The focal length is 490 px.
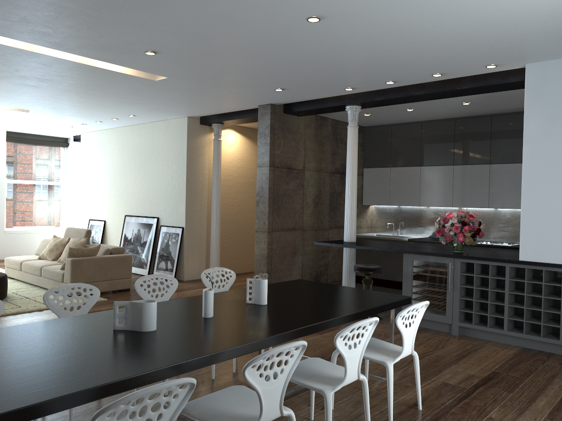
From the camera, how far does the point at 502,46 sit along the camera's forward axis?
4544 mm

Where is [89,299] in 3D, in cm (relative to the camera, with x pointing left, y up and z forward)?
(146, -68, 371)

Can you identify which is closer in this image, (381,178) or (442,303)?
(442,303)

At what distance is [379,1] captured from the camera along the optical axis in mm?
3605

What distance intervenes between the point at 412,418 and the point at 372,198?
6.23 metres

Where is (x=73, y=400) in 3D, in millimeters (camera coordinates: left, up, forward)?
(804, -738, 1889)

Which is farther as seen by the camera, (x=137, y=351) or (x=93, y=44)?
(x=93, y=44)

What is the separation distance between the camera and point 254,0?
3.65 metres

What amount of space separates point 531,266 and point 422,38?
2.62 m

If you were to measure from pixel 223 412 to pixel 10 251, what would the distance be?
10.7 m

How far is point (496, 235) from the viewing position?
8189 mm

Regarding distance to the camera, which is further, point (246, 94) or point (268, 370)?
point (246, 94)

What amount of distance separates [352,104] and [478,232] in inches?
98.4

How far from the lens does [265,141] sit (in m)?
7.53

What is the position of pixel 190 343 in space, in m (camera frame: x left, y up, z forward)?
(0.48, -0.70, 2.57)

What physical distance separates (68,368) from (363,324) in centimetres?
159

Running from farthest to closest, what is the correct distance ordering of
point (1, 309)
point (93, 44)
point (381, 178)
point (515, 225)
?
point (381, 178)
point (515, 225)
point (93, 44)
point (1, 309)

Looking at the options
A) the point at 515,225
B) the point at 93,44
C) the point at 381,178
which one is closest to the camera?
the point at 93,44

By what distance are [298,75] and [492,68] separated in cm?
215

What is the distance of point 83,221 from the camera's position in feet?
37.3

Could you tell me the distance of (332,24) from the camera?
4.09 m

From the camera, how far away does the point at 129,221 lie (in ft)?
32.8

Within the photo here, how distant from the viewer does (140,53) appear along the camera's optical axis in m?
5.06
